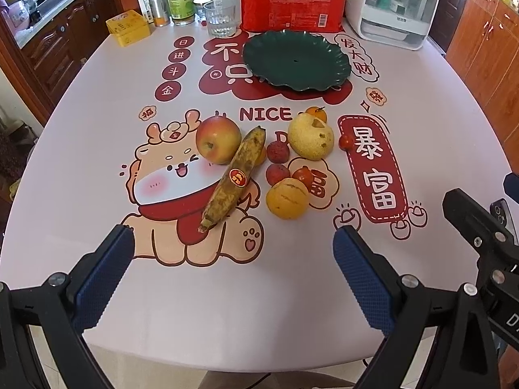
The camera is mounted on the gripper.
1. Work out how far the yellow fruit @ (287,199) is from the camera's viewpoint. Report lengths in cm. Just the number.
28.9
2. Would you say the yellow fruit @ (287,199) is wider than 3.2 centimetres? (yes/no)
Yes.
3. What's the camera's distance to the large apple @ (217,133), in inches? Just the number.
13.4
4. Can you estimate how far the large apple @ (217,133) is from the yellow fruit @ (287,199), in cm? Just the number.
13.0
